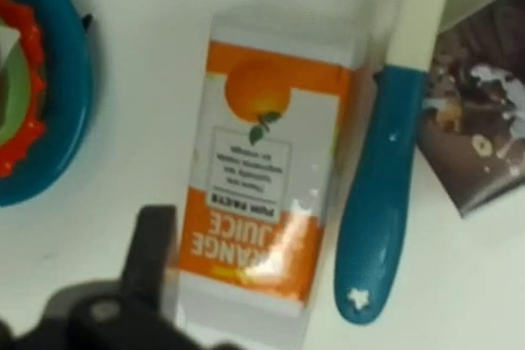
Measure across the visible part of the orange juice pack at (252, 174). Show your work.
Real size ≈ 3.8 cm
Endpoints: (191, 164), (331, 187)
Size in the image = sqrt((331 - 191)^2 + (187 - 164)^2) = 142 px
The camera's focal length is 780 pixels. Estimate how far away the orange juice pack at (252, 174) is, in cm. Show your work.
Distance from the camera = focal length * real size / size in the image = 780 * 3.8 / 142 = 20.9 cm
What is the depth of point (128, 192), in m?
0.27
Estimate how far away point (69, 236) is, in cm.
28.2
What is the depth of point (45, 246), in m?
0.29
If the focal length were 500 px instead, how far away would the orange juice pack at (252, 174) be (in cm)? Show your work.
Distance from the camera = focal length * real size / size in the image = 500 * 3.8 / 142 = 13.4 cm
